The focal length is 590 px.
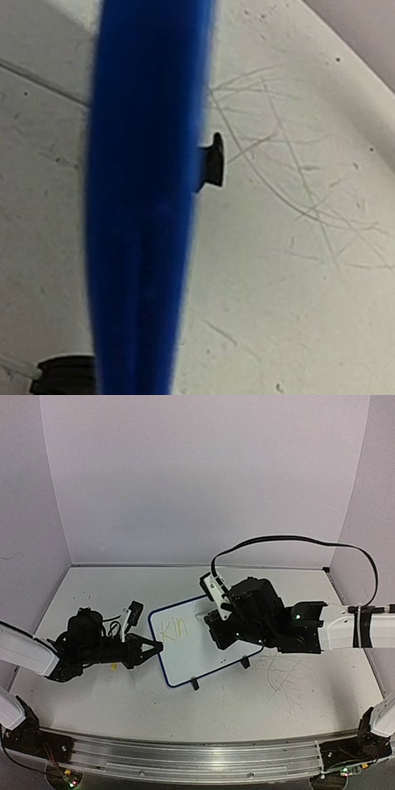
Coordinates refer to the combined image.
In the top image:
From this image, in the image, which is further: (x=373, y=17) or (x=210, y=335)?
(x=373, y=17)

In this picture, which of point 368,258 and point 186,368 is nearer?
point 186,368

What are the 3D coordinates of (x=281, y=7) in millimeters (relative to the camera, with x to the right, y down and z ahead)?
(95, -209, 623)

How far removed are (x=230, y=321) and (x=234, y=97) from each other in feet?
0.65

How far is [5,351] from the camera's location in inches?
8.69

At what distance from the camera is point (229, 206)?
36.4cm

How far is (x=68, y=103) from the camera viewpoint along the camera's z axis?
32.4cm

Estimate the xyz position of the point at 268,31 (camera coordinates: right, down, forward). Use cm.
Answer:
(7.2, -16.3, 56.1)

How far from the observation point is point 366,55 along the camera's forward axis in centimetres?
70.9

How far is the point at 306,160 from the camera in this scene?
0.46 metres

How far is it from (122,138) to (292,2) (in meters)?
0.66

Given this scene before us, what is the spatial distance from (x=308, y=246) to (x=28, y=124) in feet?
0.66

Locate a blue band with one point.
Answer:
(155, 148)

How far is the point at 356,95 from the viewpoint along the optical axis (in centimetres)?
60.5

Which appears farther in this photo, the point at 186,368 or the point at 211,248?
the point at 211,248

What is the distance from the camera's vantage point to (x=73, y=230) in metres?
0.28

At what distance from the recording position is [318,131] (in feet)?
1.64

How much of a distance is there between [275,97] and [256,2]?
15.9cm
